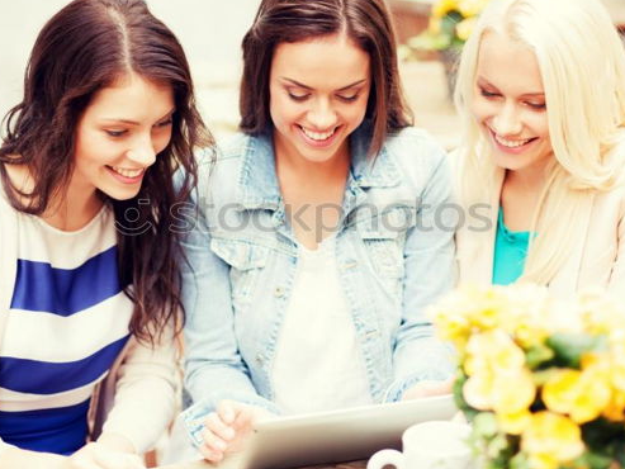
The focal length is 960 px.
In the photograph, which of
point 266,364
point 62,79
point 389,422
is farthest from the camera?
point 266,364

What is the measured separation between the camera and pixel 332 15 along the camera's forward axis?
1673 millimetres

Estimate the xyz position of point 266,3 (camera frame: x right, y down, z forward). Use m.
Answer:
(-0.08, -0.42, 1.76)

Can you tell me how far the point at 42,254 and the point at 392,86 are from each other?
2.35 feet

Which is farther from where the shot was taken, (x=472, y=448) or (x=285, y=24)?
(x=285, y=24)

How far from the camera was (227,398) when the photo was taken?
1719 mm

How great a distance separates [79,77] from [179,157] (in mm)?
274

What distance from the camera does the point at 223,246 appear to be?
1.82m

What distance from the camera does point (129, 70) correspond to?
1552 millimetres

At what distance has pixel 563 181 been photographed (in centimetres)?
180

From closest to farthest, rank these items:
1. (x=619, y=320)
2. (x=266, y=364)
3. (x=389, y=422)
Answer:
(x=619, y=320) < (x=389, y=422) < (x=266, y=364)

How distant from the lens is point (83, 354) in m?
1.70

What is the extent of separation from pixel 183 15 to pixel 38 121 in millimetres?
3132

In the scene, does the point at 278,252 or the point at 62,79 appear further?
the point at 278,252

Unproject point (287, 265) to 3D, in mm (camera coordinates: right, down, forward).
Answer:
(-49, 59, 1844)

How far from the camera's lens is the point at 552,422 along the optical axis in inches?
37.7

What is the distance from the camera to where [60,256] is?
1.69 m

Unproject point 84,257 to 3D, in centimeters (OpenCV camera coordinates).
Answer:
(-41, 4, 172)

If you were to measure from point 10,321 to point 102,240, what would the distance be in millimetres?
224

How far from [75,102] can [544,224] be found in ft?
2.89

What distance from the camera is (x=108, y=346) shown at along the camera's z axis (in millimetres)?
1754

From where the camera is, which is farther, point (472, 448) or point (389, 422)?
point (389, 422)

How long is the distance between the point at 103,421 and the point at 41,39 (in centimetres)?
75
